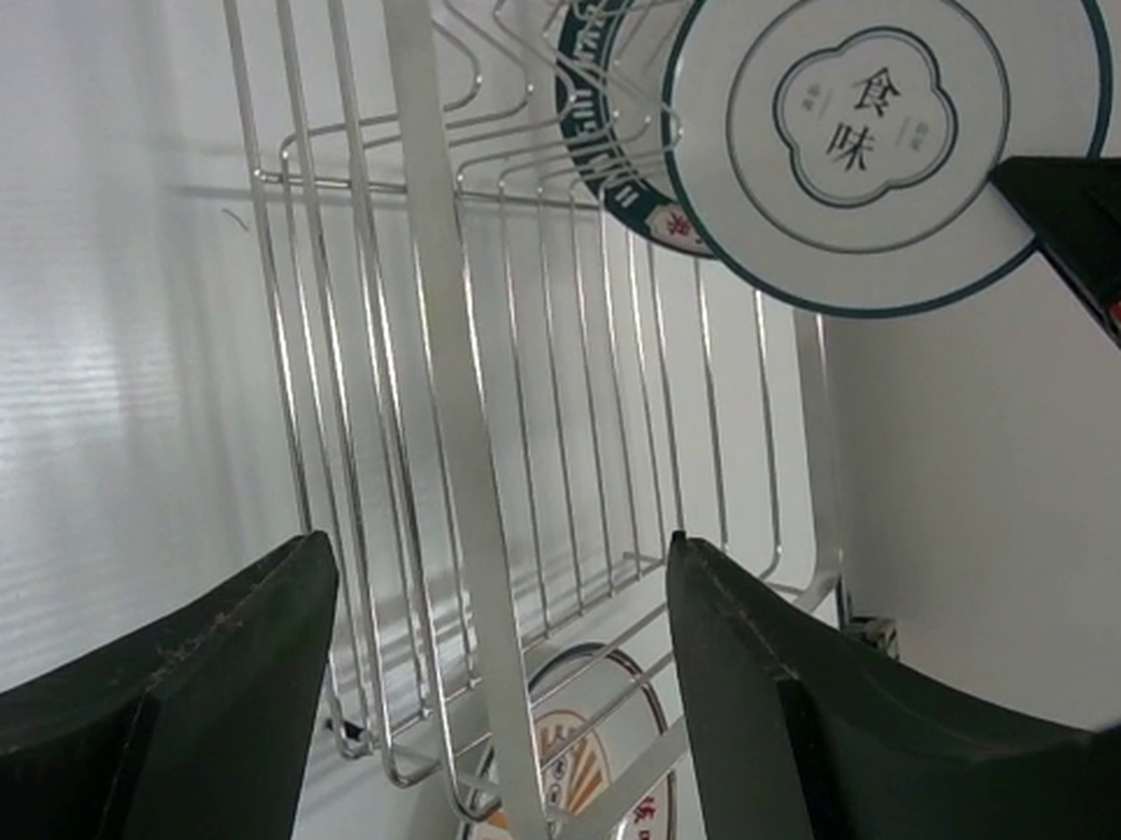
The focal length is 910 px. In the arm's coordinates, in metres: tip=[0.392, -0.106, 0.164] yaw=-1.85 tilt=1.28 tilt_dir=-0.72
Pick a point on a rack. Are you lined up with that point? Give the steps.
Rack: pixel (524, 392)
Going straight down, the gripper lands at: (12, 575)
Gap right in the picture ≈ 0.233 m
Gap up in the picture ≈ 0.094 m
Picture right, in the arm's axes = (cos(yaw), sin(yaw)) = (cos(-1.85), sin(-1.85)) = (-0.276, -0.961)
Picture up, in the arm's axes = (-sin(yaw), cos(yaw)) = (0.961, -0.276)
Move = gap right × picture right + gap up × picture up = 0.233 × (-0.276, -0.961) + 0.094 × (0.961, -0.276) = (0.026, -0.250) m
New position = tip + move = (0.392, -0.106) + (0.026, -0.250) = (0.418, -0.356) m
Distance to move = √(0.026² + (-0.250)²) = 0.251 m
Lined up (within 0.02 m)? 0.251 ≥ 0.02, so no
